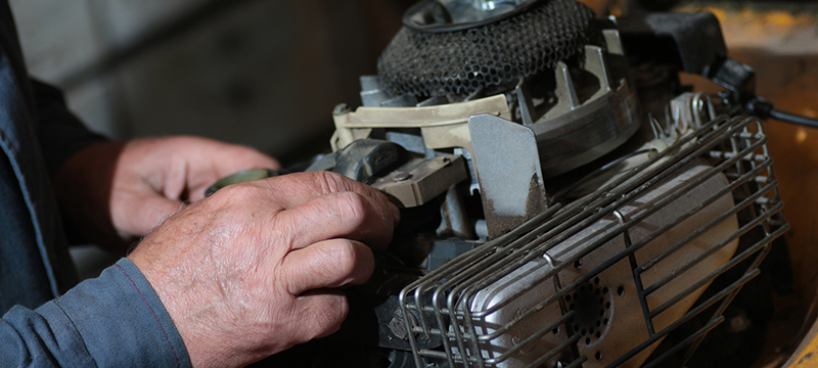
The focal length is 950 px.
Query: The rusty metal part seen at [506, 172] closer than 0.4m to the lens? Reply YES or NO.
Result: NO
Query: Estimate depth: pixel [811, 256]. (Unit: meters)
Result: 0.799m
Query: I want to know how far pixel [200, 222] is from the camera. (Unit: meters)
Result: 0.623m
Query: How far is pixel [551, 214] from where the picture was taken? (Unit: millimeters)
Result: 615mm
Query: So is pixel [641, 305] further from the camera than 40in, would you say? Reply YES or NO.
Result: NO
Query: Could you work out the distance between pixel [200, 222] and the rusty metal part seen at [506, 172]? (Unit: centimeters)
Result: 20.4cm
